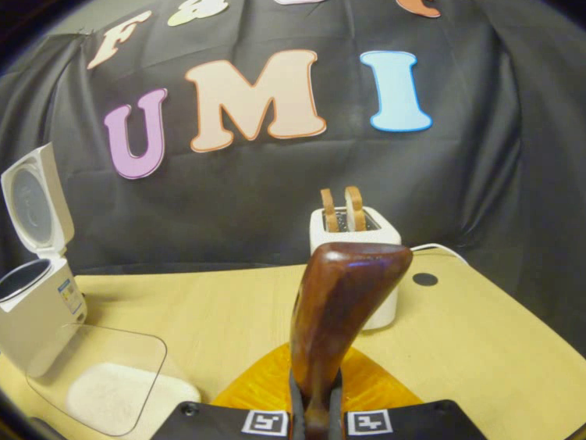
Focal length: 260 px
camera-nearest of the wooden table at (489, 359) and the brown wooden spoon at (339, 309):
The brown wooden spoon
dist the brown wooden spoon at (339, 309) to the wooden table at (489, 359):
0.14m
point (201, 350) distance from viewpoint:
0.15m
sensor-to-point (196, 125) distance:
0.28m
